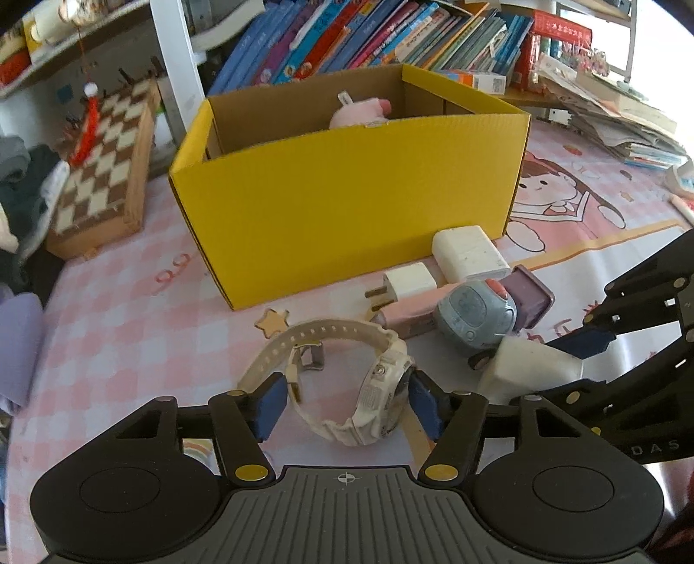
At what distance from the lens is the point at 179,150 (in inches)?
6.61

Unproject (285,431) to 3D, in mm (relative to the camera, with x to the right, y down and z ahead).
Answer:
(-36, 76, 174)

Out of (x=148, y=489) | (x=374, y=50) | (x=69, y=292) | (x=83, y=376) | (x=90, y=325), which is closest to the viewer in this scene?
(x=148, y=489)

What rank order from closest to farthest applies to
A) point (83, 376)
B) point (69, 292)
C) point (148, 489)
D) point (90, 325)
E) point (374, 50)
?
point (148, 489) < point (83, 376) < point (90, 325) < point (69, 292) < point (374, 50)

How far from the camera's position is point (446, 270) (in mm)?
224

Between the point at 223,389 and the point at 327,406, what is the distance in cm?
7.0

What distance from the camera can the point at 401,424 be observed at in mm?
172

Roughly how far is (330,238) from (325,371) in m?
0.086

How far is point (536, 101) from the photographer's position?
1.551 feet

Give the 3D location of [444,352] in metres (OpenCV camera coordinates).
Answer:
(0.062, 0.034, 0.199)

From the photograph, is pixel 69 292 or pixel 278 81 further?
pixel 278 81

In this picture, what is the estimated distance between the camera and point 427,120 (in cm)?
16.3

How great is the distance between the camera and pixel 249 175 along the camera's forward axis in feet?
0.526

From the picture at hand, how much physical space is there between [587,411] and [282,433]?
15.8 centimetres

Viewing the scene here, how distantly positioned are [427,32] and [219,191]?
1.734 ft

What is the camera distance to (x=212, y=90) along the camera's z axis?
422 mm

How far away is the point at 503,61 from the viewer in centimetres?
46.5

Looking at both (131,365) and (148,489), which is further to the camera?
(131,365)

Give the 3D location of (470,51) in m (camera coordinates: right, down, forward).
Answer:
(0.231, -0.468, 0.446)

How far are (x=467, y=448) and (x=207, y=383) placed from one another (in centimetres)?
17.9

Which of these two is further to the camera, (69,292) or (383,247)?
(69,292)

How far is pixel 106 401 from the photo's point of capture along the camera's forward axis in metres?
0.187

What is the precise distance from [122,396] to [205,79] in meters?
0.498
